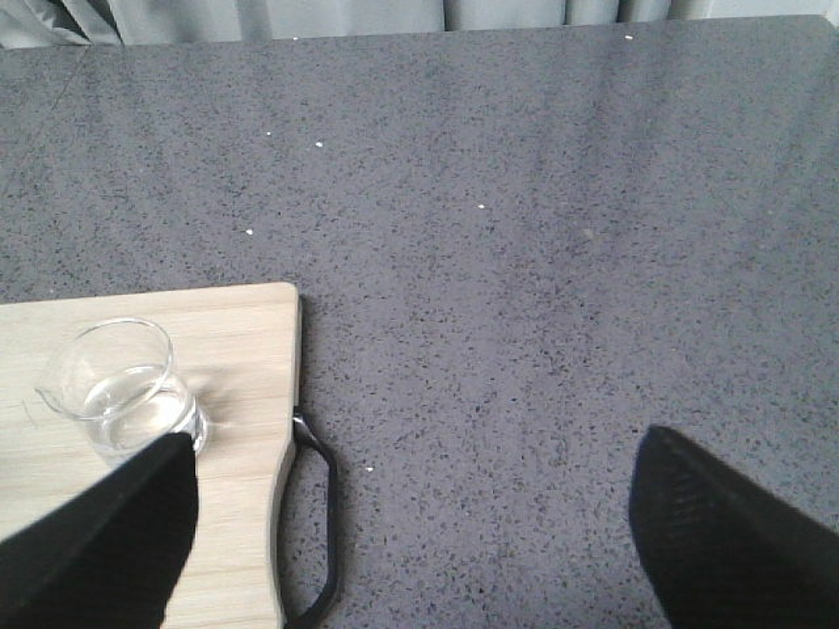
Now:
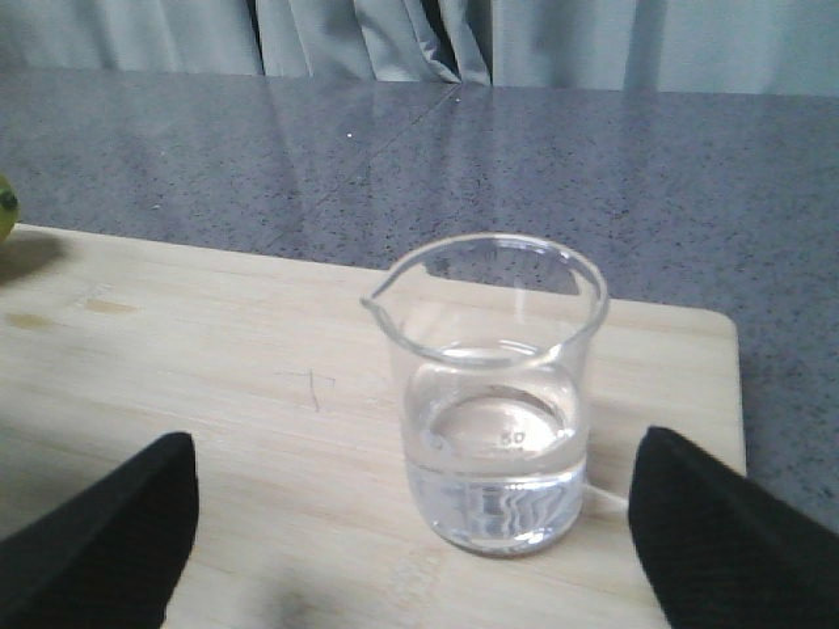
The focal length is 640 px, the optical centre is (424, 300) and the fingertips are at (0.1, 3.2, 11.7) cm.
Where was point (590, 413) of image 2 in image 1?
[210, 379]
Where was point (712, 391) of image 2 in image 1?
[279, 341]
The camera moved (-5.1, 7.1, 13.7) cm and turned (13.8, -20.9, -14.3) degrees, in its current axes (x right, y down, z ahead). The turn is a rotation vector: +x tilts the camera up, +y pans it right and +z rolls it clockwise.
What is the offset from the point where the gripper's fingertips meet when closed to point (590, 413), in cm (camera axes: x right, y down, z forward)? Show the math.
Match in image 1: (210, 379)
Lens distortion: small
With the camera's turn undone = (210, 379) rotated by (-13.8, 20.9, 14.3) degrees = (413, 507)
Disparity in x = 413 - 590 = -177 px
Pixels from centre = 413 - 424 = -11 px
Depth = (focal length * move right - pixels from centre * move ahead) / disparity = (640 * (-5.1) - (-11) * 13.7) / (-177) = (-3264 - (-150.7)) / (-177) = -3113.3 / (-177) = 17.6 cm
Right of the camera = (x - centre x) * depth / focal length = (590 - 424) * 17.6 / 640 = 4.6 cm
Down from the camera = (y - centre y) * depth / focal length = (413 - 300) * 17.6 / 640 = 3.1 cm
From the fingertips = (right, down, depth) - fingertips = (4.6, 3.1, 17.6) - (0.1, 3.2, 11.7) = (4.5, -0.1, 5.9) cm
Would the fingertips close on that exact spot? no
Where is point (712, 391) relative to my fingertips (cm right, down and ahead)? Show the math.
Match in image 1: (279, 341)
Lens distortion: small
With the camera's turn undone = (279, 341) rotated by (-13.8, 20.9, 14.3) degrees = (487, 490)
Disparity in x = 487 - 712 = -225 px
Pixels from centre = 487 - 424 = 63 px
Depth = (focal length * move right - pixels from centre * move ahead) / disparity = (640 * (-5.1) - 63 * 13.7) / (-225) = (-3264 - 863.1) / (-225) = -4127.1 / (-225) = 18.3 cm
Right of the camera = (x - centre x) * depth / focal length = (712 - 424) * 18.3 / 640 = 8.2 cm
Down from the camera = (y - centre y) * depth / focal length = (391 - 300) * 18.3 / 640 = 2.6 cm
From the fingertips = (right, down, depth) - fingertips = (8.2, 2.6, 18.3) - (0.1, 3.2, 11.7) = (8.1, -0.6, 6.6) cm
Would the fingertips close on that exact spot? no
